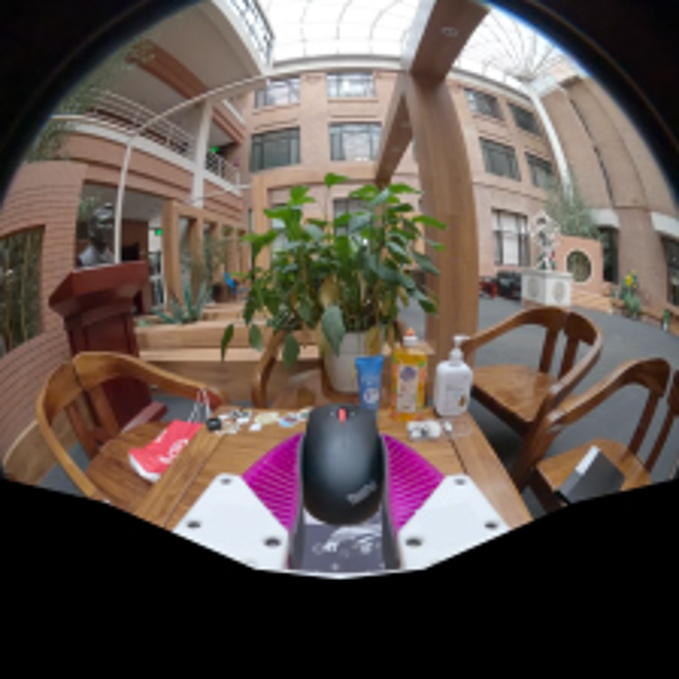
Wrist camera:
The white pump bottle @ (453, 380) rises 13.5cm from the table.
